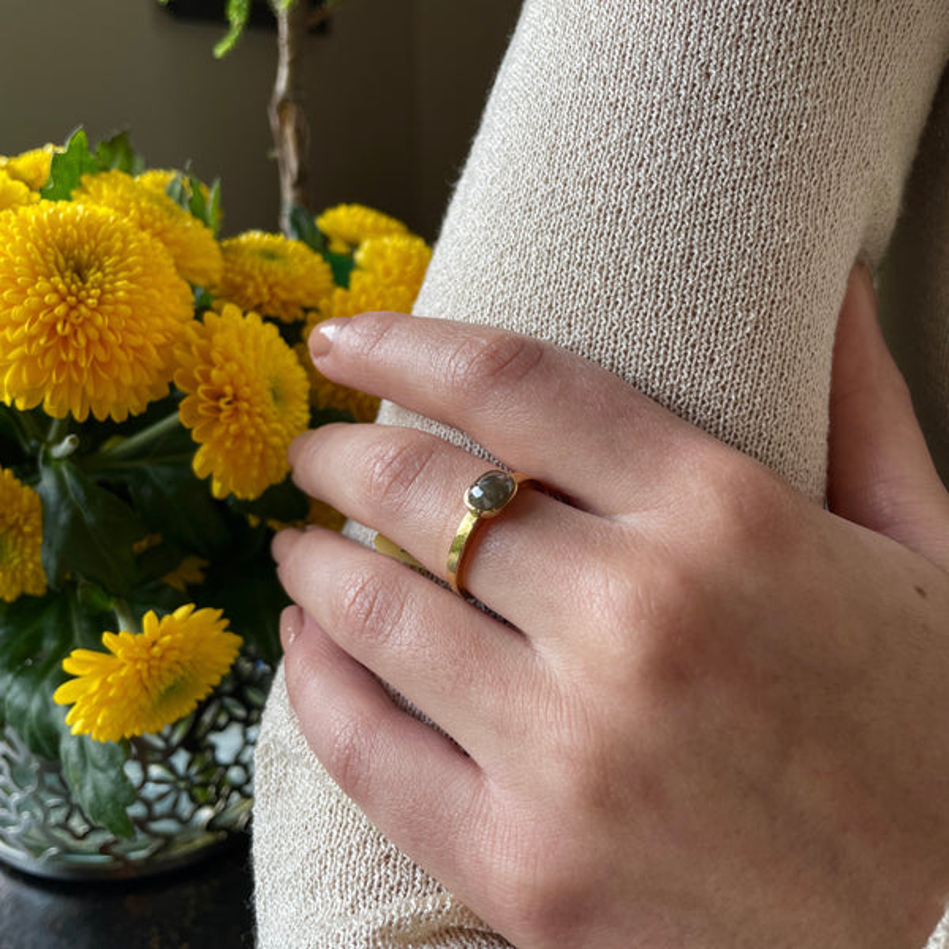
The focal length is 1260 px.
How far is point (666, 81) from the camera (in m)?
0.254
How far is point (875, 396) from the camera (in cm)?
27.9
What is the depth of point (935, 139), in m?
0.303
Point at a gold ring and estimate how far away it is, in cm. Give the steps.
Location: (480, 511)
Endpoints: (448, 584), (506, 472)
Size in the image = √((506 − 448)² + (584 − 472)²) = 126 px
True size ≈ 2.4 cm
Distance from the camera = focal length × true size ÷ size in the image = 1260 × 2.4 ÷ 126 = 24.0 cm
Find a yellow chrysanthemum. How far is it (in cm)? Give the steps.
Location: (241, 400)
Endpoints: (233, 306), (250, 497)
Size in the image = √((250 − 233)² + (497 − 306)²) = 192 px
True size ≈ 4.1 cm
Distance from the camera = focal length × true size ÷ size in the image = 1260 × 4.1 ÷ 192 = 26.9 cm
